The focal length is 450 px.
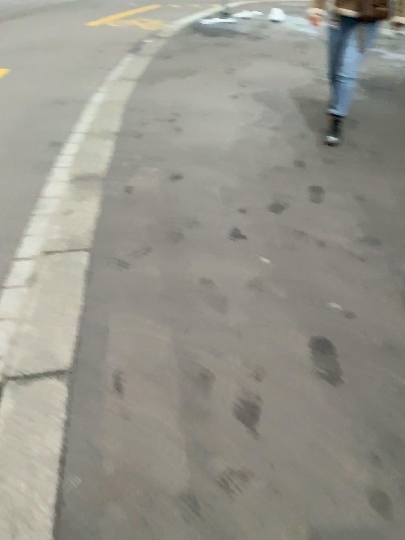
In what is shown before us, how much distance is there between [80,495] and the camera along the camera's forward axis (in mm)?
1320

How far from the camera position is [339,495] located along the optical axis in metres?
1.30

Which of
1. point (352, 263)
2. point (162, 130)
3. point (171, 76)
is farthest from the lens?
point (171, 76)

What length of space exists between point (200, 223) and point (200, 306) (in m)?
0.68

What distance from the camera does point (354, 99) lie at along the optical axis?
4.37 meters

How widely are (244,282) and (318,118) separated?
2.43m

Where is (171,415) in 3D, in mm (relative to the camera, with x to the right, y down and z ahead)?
(-106, 519, 1526)

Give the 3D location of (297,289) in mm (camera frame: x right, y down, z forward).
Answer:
(441, 114, 2049)

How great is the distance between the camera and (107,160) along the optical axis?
322cm

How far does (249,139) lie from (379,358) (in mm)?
2256

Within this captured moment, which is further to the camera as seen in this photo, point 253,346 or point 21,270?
point 21,270

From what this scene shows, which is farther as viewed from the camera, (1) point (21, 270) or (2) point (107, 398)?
(1) point (21, 270)

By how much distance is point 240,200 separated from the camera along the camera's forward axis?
271cm

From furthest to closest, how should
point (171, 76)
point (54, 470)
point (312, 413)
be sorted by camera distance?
1. point (171, 76)
2. point (312, 413)
3. point (54, 470)

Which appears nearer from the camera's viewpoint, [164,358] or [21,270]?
[164,358]

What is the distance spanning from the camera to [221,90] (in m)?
4.55

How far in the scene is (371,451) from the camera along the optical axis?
1.41 metres

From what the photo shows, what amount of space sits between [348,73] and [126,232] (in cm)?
203

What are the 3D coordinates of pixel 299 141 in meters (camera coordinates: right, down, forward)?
(0.77, -0.96, 3.48)

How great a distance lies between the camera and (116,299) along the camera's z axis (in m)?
2.00

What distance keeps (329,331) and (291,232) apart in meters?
0.74

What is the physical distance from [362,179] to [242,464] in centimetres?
220

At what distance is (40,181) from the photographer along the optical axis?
2.99 metres
